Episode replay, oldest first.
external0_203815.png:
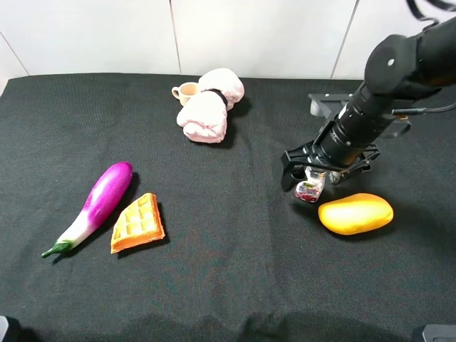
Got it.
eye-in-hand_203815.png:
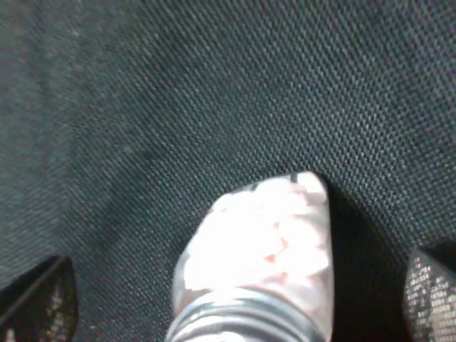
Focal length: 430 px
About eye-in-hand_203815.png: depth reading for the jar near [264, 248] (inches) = 4.0
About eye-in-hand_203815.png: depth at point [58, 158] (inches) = 6.4
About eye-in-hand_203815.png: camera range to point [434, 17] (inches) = 4.9
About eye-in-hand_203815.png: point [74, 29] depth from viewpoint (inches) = 5.7
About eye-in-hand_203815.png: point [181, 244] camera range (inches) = 6.4
